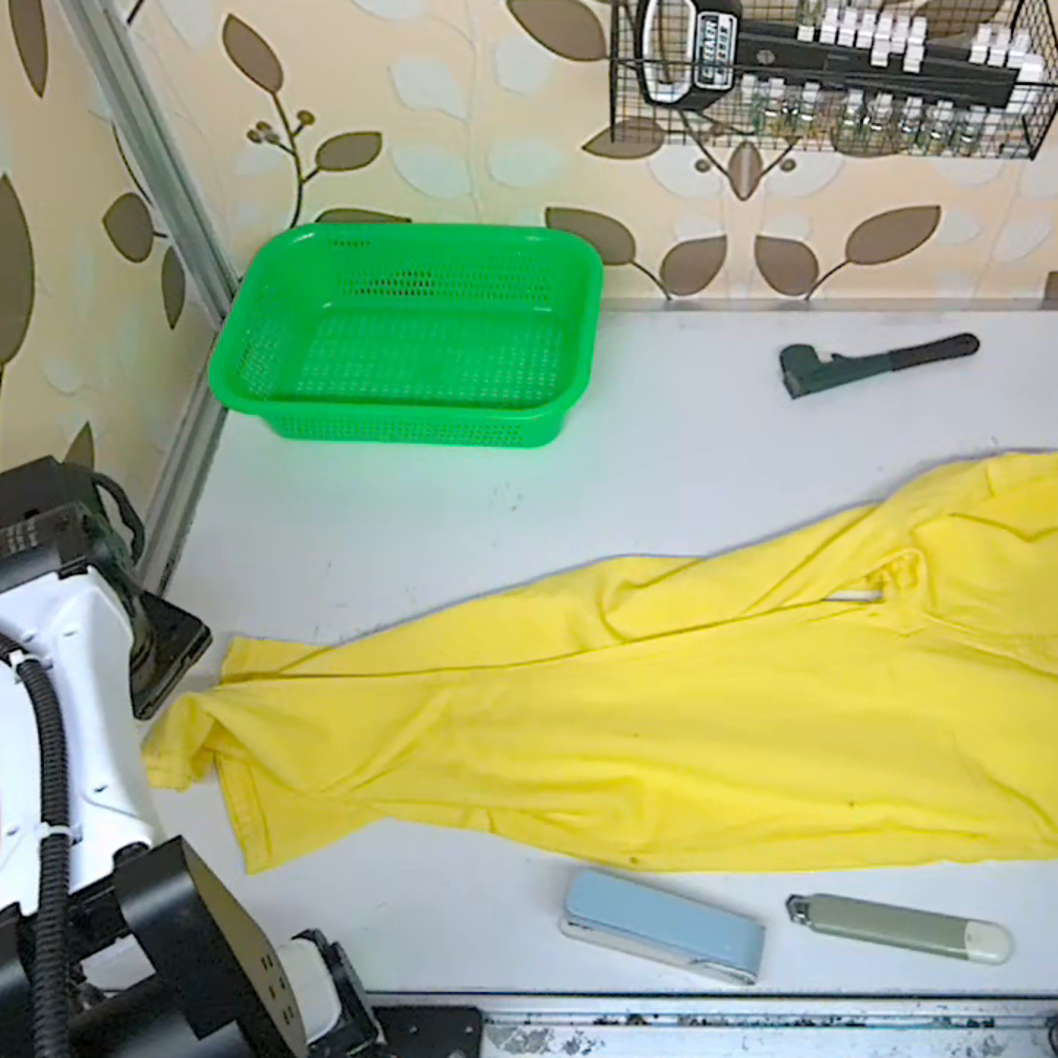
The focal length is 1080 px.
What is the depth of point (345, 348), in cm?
119.6
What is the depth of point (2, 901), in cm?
41.2
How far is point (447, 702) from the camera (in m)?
0.92
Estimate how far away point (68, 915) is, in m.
0.41
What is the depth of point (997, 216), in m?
1.17
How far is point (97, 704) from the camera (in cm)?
47.9
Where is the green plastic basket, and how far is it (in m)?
(355, 334), 1.205 m
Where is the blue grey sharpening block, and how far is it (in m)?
(607, 904), 0.787 m
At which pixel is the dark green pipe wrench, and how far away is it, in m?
(803, 371), 1.156 m
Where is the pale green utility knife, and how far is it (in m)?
(916, 931), 0.811 m
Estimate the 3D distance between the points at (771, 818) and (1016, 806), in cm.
19.6
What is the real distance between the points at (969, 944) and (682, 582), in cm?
37.0
